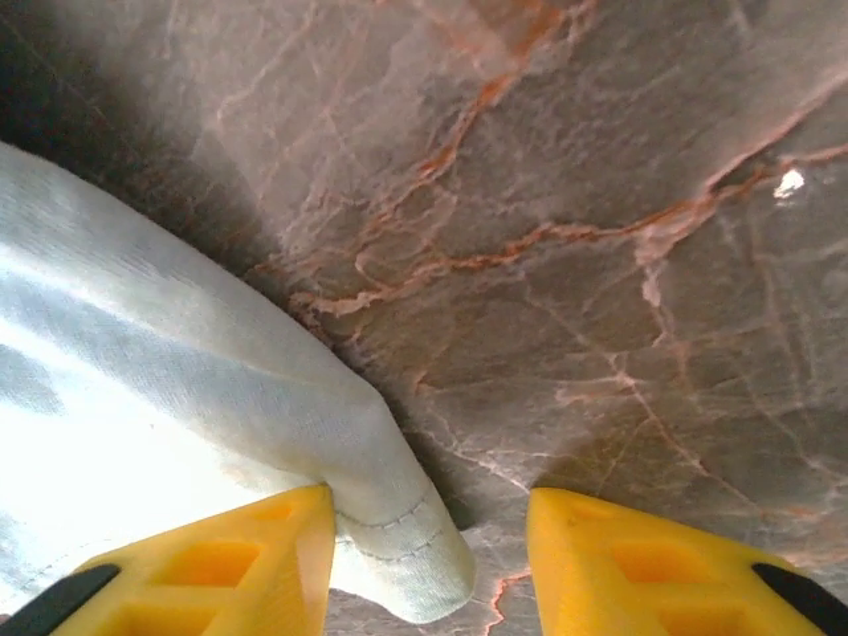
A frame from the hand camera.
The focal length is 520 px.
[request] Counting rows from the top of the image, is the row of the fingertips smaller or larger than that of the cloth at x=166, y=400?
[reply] larger
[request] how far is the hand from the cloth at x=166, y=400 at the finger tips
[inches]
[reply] approx. 1.9in
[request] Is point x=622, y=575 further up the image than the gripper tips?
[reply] no
